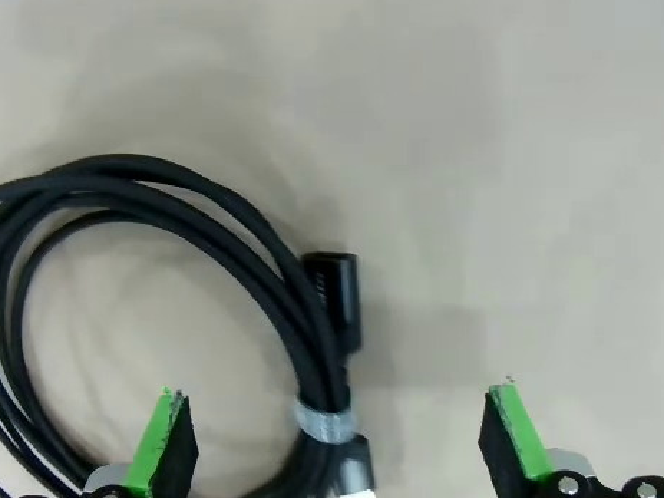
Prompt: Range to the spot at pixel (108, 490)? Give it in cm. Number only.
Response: 9.4

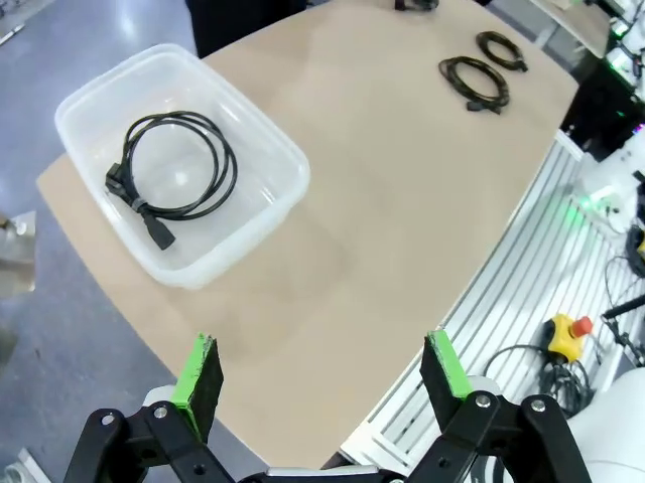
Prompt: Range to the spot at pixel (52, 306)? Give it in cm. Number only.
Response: 119.6

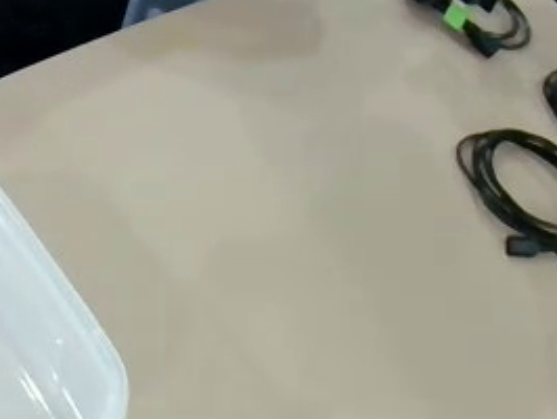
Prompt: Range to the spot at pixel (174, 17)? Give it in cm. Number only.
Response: 78.2

